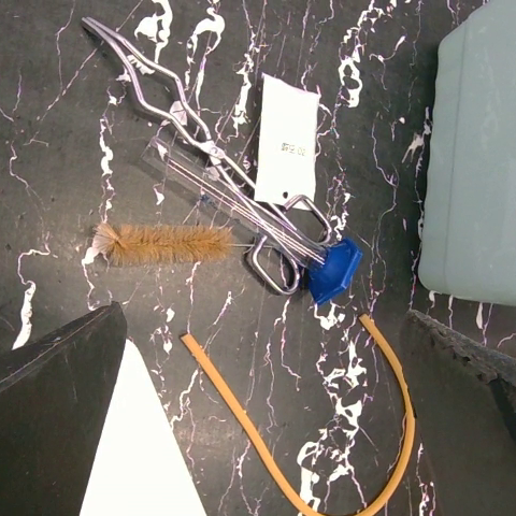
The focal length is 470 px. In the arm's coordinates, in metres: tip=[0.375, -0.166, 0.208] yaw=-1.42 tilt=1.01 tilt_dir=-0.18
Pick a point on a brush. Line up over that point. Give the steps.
Brush: at (130, 244)
Spot straight below the gripper: (136, 300)
Error right in the picture ≈ -0.010 m
Error up in the picture ≈ 0.035 m
Picture right, in the arm's axes = (cos(yaw), sin(yaw)) = (cos(-1.42), sin(-1.42)) = (0.150, -0.989)
Picture up, in the arm's axes = (-sin(yaw), cos(yaw)) = (0.989, 0.150)
Move = error right * picture right + error up * picture up = -0.010 * (0.150, -0.989) + 0.035 * (0.989, 0.150) = (0.033, 0.015) m
Goal = tip + move = (0.375, -0.166) + (0.033, 0.015) = (0.408, -0.151) m
Distance to move = sqrt(0.033^2 + 0.015^2) = 0.036 m
Lined up to begin with (within 0.02 m)? 0.036 >= 0.02, so no
